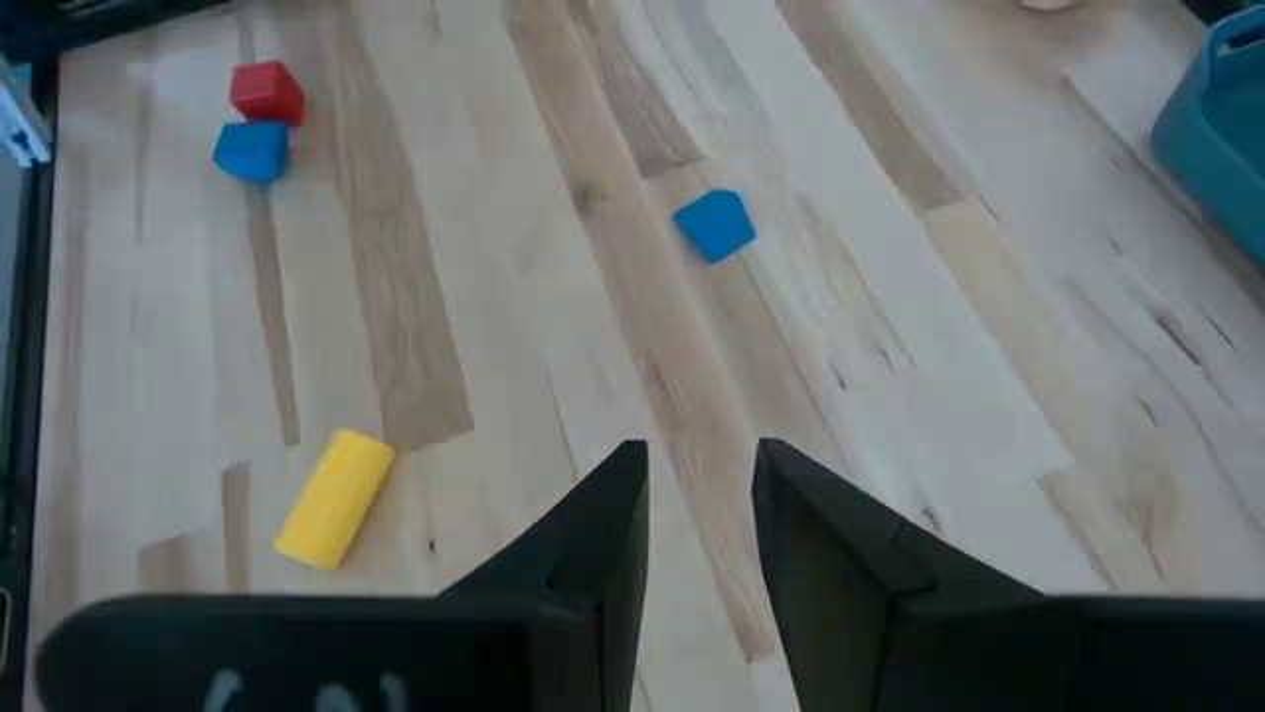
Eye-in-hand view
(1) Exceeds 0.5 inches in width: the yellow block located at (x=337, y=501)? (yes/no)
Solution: yes
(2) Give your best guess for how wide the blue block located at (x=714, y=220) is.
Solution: 1.4 inches
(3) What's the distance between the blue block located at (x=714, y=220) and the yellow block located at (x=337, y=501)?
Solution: 9.3 inches
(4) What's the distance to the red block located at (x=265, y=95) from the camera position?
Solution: 16.0 inches
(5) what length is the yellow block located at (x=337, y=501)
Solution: 2.4 inches
